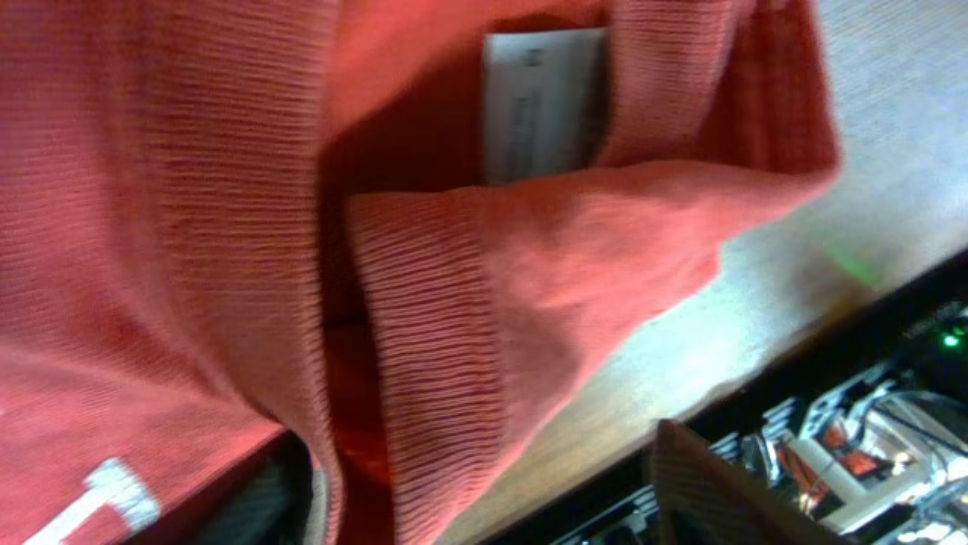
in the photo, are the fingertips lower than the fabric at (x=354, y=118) yes
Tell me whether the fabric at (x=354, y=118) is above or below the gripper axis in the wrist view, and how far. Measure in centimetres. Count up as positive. 5.4
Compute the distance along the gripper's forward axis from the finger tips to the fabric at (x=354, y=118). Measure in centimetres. 4.7
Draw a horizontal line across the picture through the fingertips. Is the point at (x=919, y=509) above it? no
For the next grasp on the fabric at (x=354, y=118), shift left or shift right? left
